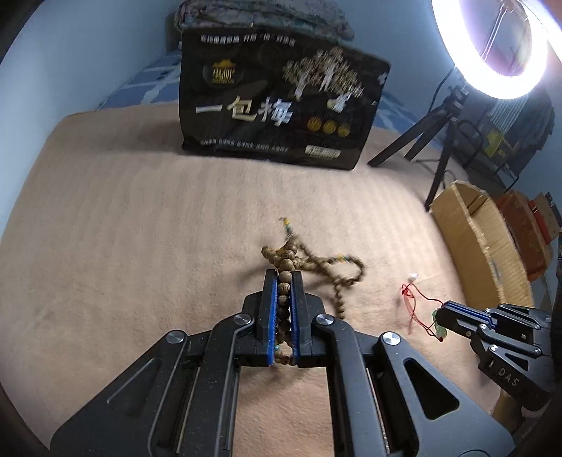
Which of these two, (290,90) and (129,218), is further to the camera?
(290,90)

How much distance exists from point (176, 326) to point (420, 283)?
253 mm

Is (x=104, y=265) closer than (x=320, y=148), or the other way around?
(x=104, y=265)

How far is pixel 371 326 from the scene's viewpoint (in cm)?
17.0

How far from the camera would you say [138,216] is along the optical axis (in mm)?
180

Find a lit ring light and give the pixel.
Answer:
(491,46)

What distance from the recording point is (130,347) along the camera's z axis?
4.55 inches

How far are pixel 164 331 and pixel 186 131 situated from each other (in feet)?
0.701

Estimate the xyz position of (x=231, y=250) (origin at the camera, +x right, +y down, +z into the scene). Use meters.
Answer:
(-0.044, 0.025, 0.187)

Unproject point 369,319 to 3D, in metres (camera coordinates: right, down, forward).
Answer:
(0.081, 0.090, 0.174)

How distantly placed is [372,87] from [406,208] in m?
0.176

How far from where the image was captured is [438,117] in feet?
0.759

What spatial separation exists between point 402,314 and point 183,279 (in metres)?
0.210

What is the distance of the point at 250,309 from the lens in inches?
3.51

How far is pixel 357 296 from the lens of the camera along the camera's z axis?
7.33 inches

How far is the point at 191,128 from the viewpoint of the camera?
22.3 centimetres

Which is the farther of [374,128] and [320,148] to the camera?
[374,128]

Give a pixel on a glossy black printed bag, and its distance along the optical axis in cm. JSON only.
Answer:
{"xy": [277, 102], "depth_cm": 22.2}

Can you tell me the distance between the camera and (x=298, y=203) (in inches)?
9.26
